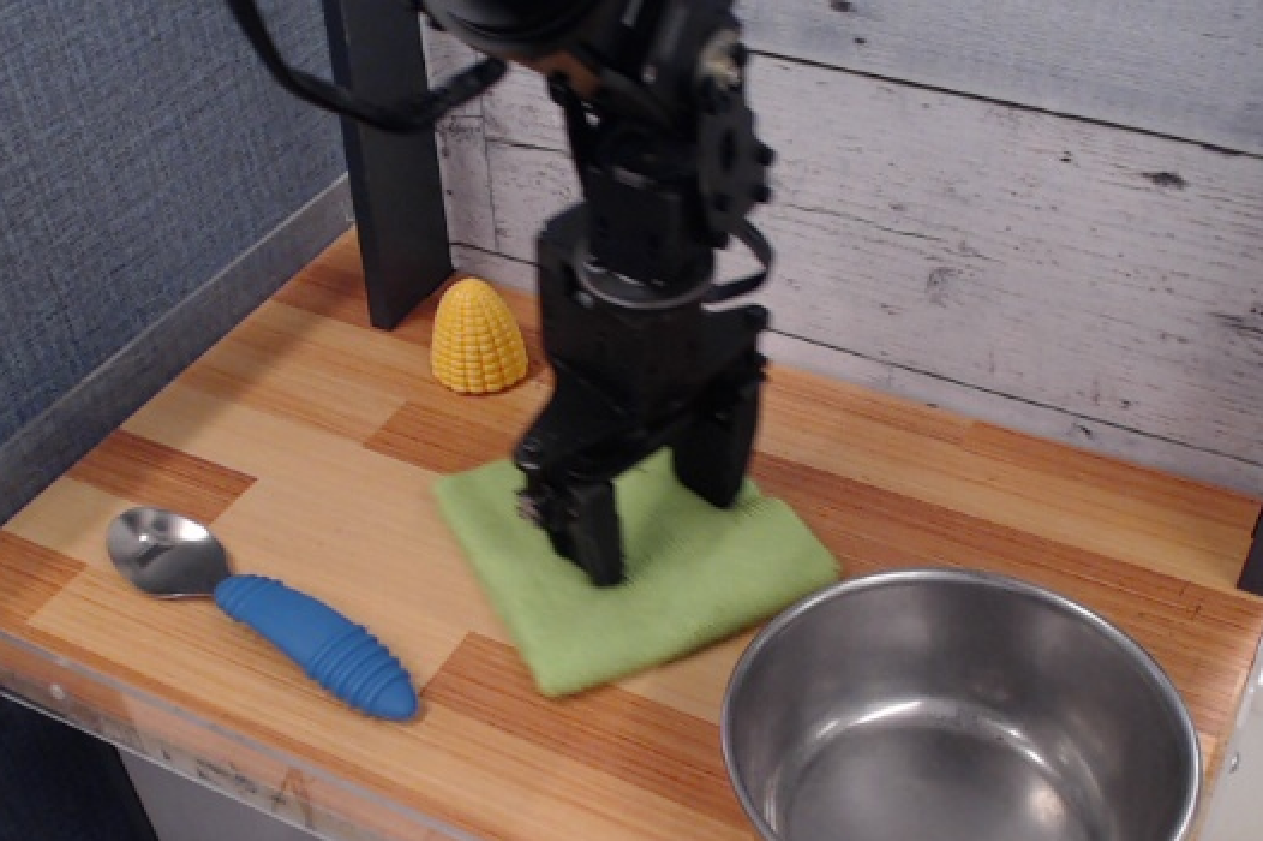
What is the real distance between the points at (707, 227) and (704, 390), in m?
0.09
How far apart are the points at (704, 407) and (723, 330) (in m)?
0.03
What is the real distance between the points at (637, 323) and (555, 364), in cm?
4.8
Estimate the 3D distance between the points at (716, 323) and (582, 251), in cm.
6.6
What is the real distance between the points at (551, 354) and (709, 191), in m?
0.09
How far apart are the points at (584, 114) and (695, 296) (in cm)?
5.7
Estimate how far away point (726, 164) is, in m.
0.39
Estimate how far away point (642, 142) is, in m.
0.39
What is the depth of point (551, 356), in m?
0.46
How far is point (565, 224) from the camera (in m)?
0.43
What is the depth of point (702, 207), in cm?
38.8
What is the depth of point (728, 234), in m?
0.41
